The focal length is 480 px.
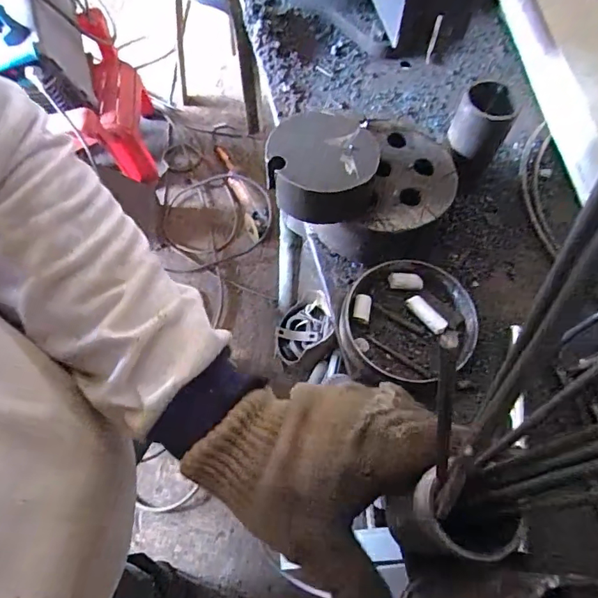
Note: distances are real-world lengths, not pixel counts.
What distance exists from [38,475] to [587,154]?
0.428m

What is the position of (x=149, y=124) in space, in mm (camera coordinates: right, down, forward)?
(-501, -587, 1617)

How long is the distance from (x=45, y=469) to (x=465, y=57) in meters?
0.496

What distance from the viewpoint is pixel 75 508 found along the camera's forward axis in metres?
0.229

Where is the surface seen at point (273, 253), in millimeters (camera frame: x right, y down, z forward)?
(-71, -127, 1361)

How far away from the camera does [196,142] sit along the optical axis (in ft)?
5.180

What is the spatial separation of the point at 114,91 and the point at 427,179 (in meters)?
1.418

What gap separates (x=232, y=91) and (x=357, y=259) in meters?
1.525

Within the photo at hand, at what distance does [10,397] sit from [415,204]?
26.9 centimetres

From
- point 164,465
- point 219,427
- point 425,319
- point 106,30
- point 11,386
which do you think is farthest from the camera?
point 106,30

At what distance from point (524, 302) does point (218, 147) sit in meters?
1.318

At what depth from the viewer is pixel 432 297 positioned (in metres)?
0.350

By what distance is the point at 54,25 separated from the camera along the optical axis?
121.4 cm

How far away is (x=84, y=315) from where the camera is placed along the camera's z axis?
253 mm

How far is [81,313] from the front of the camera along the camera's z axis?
0.252m

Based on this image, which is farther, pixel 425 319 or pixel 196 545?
pixel 196 545

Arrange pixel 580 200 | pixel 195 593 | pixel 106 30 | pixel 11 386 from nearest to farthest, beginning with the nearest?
pixel 11 386, pixel 580 200, pixel 195 593, pixel 106 30

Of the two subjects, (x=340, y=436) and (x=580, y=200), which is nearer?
(x=340, y=436)

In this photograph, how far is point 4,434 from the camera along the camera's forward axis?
214mm

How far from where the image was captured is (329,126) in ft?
1.053

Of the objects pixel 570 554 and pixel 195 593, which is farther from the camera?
pixel 195 593

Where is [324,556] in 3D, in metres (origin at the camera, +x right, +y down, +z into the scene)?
(0.013, 0.129, 0.241)

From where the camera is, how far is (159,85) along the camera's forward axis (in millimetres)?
1693
